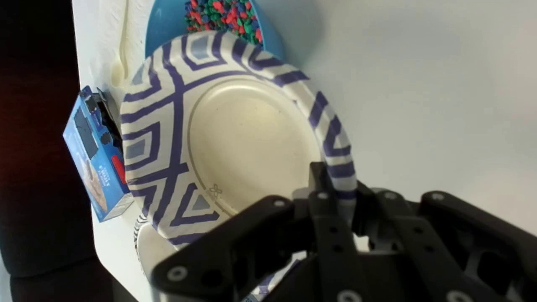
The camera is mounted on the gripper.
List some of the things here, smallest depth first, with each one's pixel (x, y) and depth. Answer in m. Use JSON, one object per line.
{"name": "blue bowl", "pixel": [166, 22], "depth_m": 0.329}
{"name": "white plastic spoon", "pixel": [119, 71], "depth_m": 0.501}
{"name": "blue cardboard box", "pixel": [92, 136], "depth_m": 0.528}

